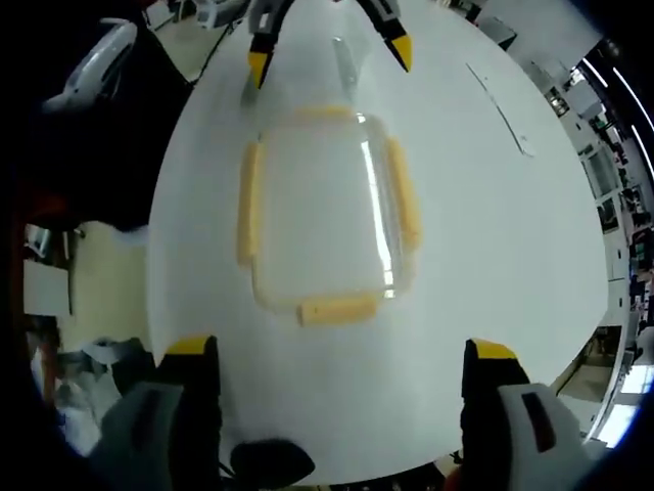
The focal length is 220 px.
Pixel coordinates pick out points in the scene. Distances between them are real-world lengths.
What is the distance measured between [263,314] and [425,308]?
0.494 ft

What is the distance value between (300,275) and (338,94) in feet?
0.767

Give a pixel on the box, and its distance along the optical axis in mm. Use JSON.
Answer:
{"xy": [347, 67], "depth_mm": 249}

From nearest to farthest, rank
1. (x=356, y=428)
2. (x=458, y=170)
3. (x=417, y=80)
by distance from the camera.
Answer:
(x=356, y=428), (x=458, y=170), (x=417, y=80)

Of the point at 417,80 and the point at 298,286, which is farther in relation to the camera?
the point at 417,80

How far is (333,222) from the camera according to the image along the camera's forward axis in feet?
0.640

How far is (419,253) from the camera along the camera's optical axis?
200 millimetres

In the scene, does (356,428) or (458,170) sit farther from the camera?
(458,170)

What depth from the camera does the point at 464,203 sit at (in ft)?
0.718

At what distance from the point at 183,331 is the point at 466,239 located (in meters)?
0.313

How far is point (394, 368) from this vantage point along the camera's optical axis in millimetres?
177

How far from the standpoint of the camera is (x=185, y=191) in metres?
0.186

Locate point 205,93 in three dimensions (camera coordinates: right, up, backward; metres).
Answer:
(-0.201, 0.235, -0.215)

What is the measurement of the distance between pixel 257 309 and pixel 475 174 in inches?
11.81

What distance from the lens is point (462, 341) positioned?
188 millimetres

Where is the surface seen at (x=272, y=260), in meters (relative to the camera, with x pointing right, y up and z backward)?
(-0.058, -0.010, -0.183)

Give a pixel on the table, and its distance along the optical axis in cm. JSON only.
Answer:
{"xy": [491, 225], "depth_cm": 21.8}

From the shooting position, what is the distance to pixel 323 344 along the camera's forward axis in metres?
0.175

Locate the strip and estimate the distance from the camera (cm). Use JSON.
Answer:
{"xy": [495, 107], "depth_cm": 28.4}

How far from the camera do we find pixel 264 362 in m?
0.166
